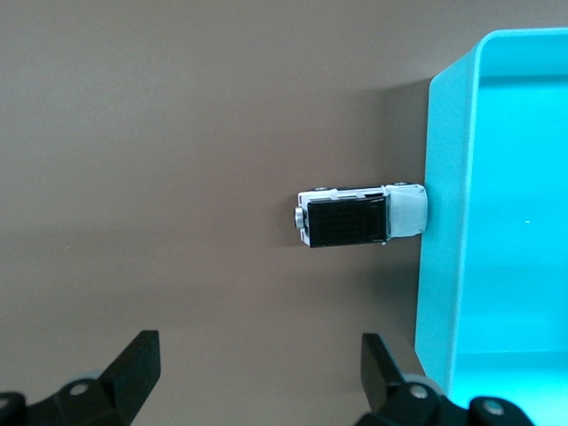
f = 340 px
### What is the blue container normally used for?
Holding or storing things.

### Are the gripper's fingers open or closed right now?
They are open.

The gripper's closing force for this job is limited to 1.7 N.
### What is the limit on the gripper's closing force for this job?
The closing force is limited to 1.7 N.

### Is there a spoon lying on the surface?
No, there is no spoon on the surface.

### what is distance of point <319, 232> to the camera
From the lens, point <319, 232> is about 31.2 cm away.

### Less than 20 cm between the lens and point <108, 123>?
No

